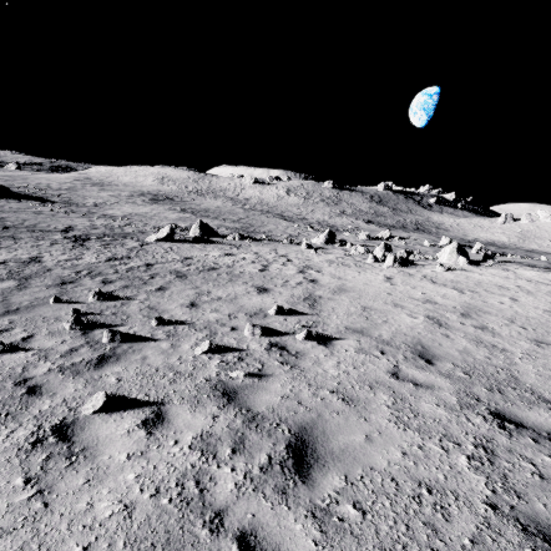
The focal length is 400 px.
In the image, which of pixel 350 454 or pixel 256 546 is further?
pixel 350 454

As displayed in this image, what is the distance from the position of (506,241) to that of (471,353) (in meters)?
72.7

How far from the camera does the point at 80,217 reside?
3632 cm

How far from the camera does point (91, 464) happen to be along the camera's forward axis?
4.12 meters

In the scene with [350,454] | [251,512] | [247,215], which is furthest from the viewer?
[247,215]

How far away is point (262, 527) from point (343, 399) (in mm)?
2674

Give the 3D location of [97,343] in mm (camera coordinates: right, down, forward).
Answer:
(-3388, 1323, 7622)

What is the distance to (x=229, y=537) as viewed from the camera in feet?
10.7

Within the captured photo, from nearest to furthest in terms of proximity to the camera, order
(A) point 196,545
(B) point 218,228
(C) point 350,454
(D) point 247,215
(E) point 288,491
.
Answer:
(A) point 196,545 → (E) point 288,491 → (C) point 350,454 → (B) point 218,228 → (D) point 247,215

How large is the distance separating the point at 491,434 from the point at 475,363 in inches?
101

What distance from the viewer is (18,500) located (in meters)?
3.58

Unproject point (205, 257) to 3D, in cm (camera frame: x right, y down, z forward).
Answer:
(-359, -85, 2071)

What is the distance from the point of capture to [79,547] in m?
3.09

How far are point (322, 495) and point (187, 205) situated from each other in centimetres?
6712

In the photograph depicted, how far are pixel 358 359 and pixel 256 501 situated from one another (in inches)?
160

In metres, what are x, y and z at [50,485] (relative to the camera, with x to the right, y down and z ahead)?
(-2.20, 2.06, 3.78)

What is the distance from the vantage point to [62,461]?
4.14 meters

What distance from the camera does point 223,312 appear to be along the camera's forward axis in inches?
401

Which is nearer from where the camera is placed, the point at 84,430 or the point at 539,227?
the point at 84,430

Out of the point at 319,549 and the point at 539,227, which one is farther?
the point at 539,227

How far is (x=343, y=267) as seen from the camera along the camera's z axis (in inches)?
744

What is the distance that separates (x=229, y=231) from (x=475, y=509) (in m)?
36.7

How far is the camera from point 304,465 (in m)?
4.24
